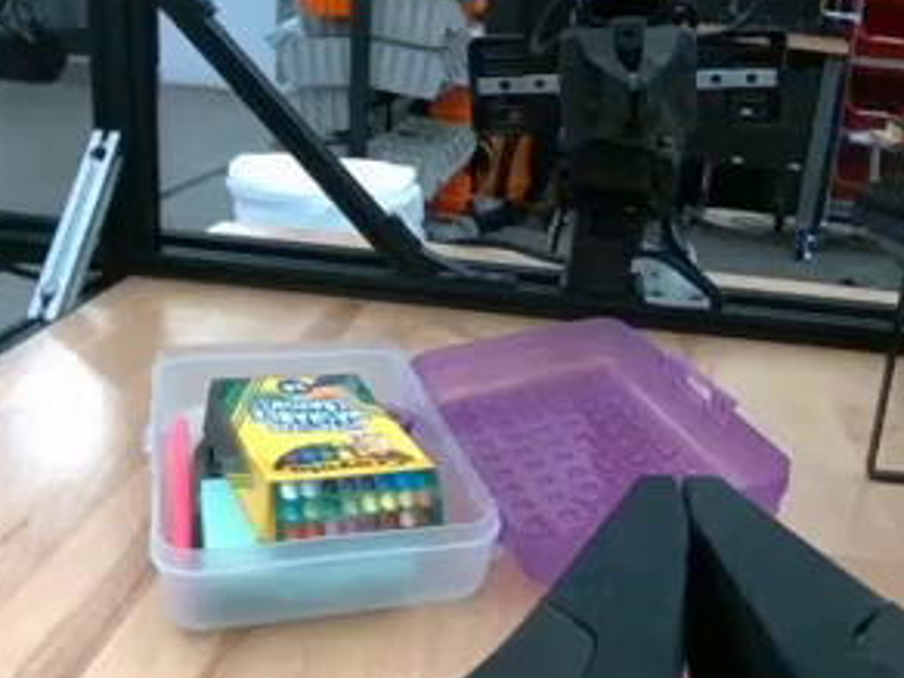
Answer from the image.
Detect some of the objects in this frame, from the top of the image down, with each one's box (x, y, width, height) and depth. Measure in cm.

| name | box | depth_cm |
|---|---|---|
| purple plastic lid | [415, 319, 374, 266] | 56.6 |
| clear plastic box | [149, 344, 349, 288] | 36.9 |
| yellow crayon box | [204, 375, 239, 167] | 40.6 |
| pink marker | [161, 418, 37, 130] | 40.5 |
| mint green object | [198, 477, 59, 74] | 39.0 |

